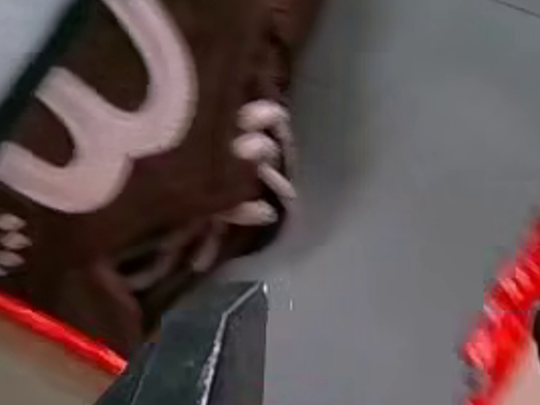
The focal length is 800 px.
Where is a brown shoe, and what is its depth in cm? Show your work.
Position in the image: (127, 168)
Edges: (57, 30), (294, 198)
Apparent span = √((294 - 57)² + (198 - 30)²) = 291 px
Actual span ≈ 8.0 cm
Depth = focal length · actual span / apparent span = 800 · 8.0 / 291 = 22.0 cm
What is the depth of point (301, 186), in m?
0.245
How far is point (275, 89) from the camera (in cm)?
22.6
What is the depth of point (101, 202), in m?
0.206
